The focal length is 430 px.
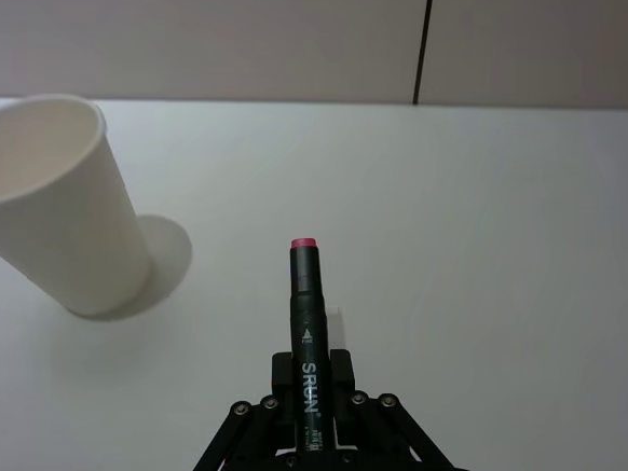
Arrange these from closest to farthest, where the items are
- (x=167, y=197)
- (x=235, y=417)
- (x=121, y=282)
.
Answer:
(x=235, y=417), (x=121, y=282), (x=167, y=197)

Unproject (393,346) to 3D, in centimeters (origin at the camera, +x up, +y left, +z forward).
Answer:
(-6.3, -4.5, 24.1)

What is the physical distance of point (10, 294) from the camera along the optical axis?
27.9 centimetres

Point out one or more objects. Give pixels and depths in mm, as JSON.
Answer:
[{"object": "pen holder", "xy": [59, 206], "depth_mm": 195}]

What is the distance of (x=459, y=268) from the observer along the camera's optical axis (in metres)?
0.272

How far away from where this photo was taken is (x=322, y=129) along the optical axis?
0.378m

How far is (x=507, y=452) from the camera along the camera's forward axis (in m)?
0.207

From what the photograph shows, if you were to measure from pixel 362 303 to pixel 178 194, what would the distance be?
172 mm

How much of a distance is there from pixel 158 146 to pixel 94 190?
0.186m

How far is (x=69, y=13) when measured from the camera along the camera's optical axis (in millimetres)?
376

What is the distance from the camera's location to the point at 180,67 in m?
0.401

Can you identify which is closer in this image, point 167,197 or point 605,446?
point 605,446

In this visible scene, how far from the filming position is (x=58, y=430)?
8.69 inches

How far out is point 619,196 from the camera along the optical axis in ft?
0.994

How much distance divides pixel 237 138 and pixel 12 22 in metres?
0.246

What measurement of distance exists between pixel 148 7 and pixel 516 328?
1.246ft

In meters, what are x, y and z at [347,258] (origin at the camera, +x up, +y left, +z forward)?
(-0.015, -0.022, 0.283)

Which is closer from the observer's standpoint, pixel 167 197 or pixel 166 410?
pixel 166 410
